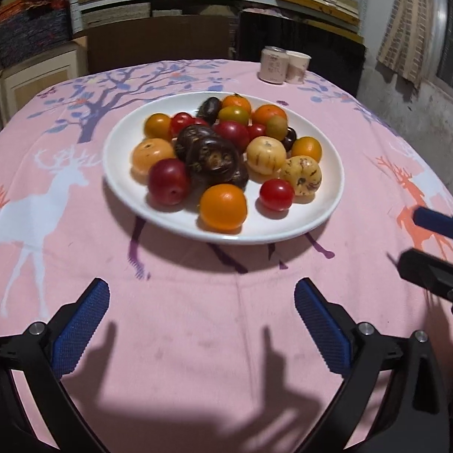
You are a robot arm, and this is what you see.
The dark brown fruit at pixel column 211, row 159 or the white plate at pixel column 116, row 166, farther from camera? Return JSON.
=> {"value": "white plate"}
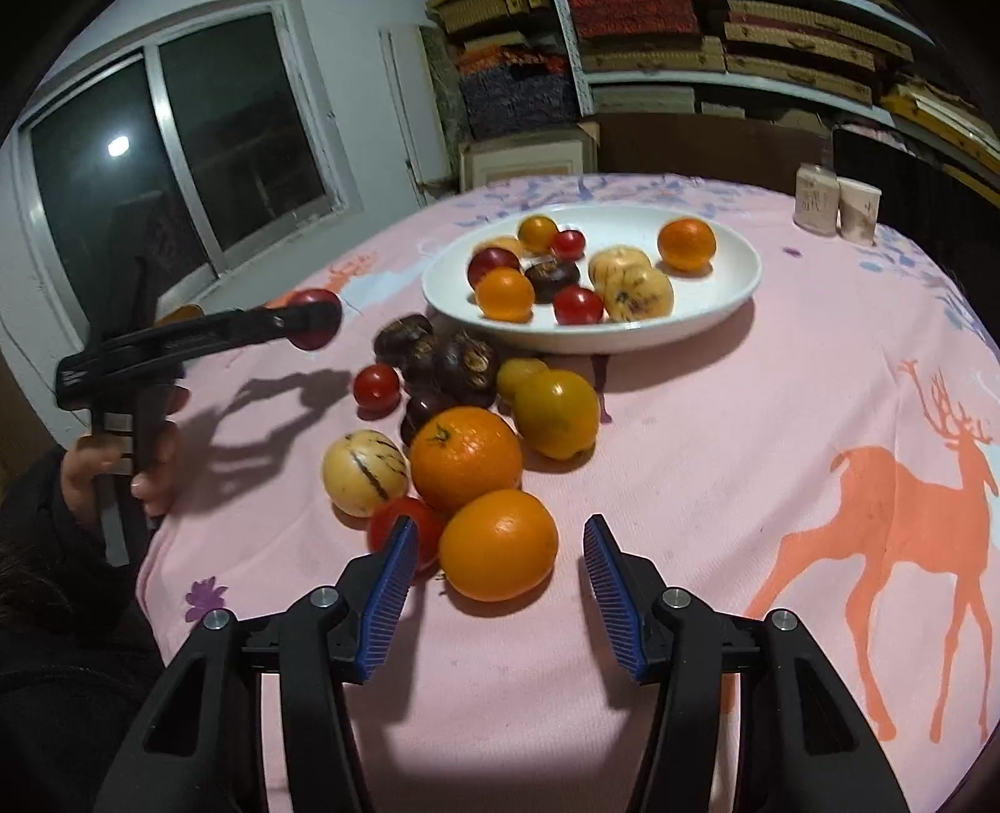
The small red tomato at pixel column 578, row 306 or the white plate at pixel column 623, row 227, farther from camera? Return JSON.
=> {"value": "white plate"}
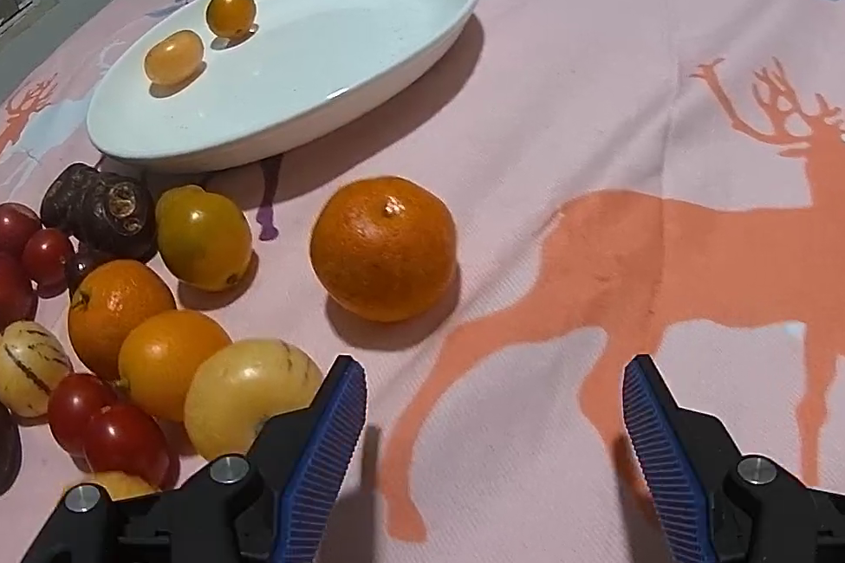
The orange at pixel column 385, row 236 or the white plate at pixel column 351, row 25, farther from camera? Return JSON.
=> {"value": "white plate"}
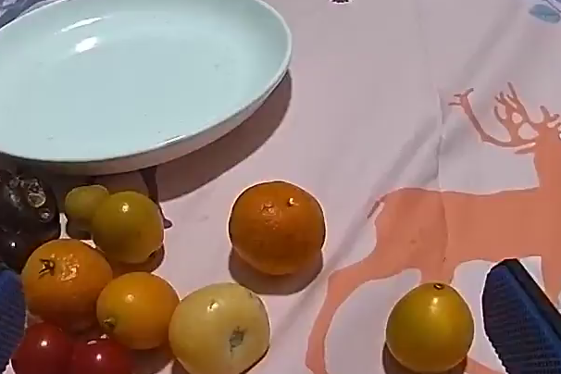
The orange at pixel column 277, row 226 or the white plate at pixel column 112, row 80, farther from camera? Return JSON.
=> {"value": "white plate"}
